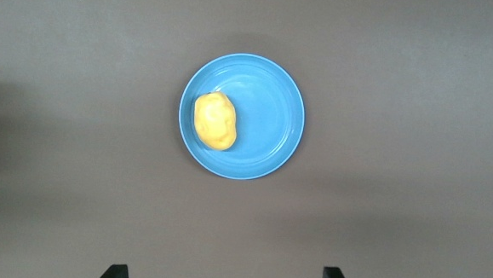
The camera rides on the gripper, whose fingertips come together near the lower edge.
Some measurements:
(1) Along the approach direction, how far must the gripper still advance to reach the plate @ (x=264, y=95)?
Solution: Around 391 millimeters.
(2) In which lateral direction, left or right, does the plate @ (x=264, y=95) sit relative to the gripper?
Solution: Right.
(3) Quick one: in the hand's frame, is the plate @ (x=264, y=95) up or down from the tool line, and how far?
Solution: 109 millimeters up.
